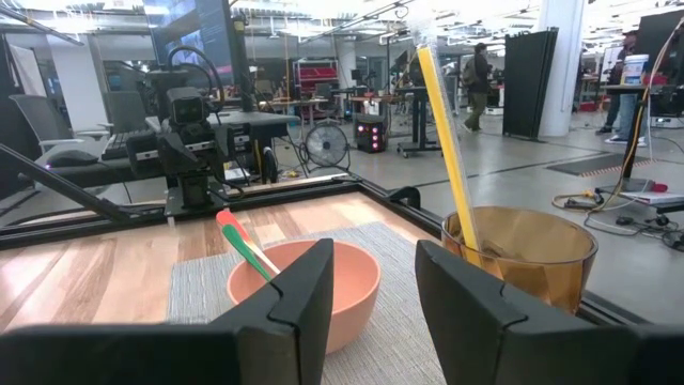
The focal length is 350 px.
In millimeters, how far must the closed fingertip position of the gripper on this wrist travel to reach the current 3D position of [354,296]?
252

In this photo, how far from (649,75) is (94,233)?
3.60 meters

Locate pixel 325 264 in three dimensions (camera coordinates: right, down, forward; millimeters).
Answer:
(-4, 17, 85)

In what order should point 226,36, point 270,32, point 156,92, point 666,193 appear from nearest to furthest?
1. point 156,92
2. point 226,36
3. point 666,193
4. point 270,32

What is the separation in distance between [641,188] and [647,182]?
8.2 cm

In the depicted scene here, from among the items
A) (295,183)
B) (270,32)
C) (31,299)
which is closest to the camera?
(31,299)

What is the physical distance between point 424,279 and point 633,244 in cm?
290.3

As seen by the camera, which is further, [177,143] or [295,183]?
[295,183]

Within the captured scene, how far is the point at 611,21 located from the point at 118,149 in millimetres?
6062

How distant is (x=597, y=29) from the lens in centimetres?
474.3

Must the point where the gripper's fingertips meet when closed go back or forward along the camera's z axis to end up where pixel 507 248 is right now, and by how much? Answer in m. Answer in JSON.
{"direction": "forward", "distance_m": 0.135}

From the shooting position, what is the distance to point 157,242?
55.2 cm

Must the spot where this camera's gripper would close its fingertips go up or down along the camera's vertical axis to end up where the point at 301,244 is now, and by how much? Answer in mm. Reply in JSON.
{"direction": "down", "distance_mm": 40}

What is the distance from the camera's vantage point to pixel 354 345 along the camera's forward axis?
1.088ft

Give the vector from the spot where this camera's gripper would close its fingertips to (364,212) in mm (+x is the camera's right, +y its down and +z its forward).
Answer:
(31, 17, 556)

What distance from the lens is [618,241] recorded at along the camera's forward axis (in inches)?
91.47

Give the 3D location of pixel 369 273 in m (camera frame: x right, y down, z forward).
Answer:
(0.026, 0.078, 0.342)

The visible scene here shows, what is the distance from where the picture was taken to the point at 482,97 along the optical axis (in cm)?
508.9

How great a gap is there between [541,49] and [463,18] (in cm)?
121.3

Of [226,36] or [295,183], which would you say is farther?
[226,36]

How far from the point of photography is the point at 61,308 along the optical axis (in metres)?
0.39

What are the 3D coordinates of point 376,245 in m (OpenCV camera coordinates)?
(0.051, 0.079, 0.531)

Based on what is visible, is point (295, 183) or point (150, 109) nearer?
point (150, 109)

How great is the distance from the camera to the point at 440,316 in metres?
0.09

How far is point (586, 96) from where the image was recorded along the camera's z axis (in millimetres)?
5221

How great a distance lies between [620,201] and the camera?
113.99 inches

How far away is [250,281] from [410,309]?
0.581ft
